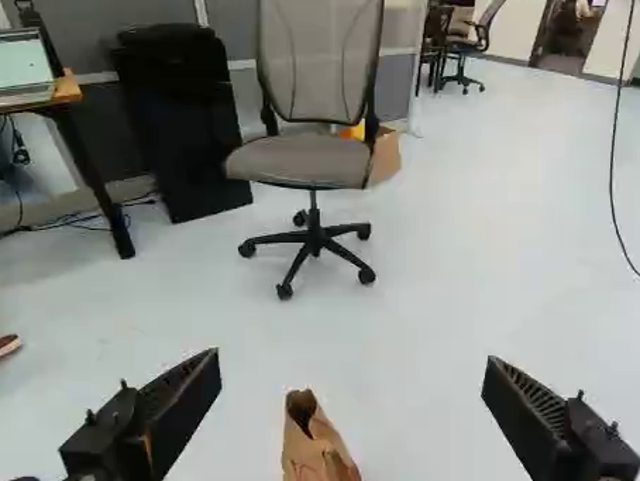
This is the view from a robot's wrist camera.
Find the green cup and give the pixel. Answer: There isn't a green cup in this view.
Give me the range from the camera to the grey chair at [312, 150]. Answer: 1.14 m
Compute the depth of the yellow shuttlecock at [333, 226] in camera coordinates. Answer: I can't find the yellow shuttlecock in this picture.
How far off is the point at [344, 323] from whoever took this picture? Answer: 1.28 m
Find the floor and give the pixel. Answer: [451, 299]
